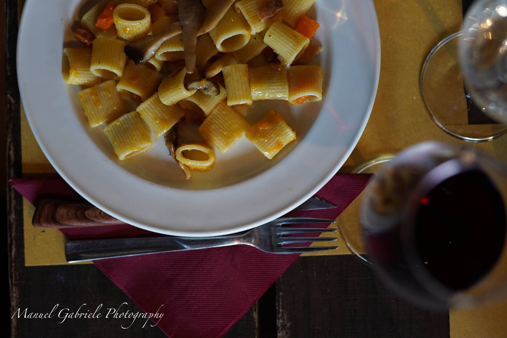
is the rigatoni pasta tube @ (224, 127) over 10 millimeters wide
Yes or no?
yes

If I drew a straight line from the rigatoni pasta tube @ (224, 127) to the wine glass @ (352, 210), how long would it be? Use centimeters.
I'd say 12 centimeters.

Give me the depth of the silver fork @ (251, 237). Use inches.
Somewhere near 14 inches.

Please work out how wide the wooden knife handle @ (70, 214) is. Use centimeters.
Maybe 2 centimeters.

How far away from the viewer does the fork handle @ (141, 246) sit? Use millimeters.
Close to 350 millimeters.

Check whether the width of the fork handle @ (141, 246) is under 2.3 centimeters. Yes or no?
yes

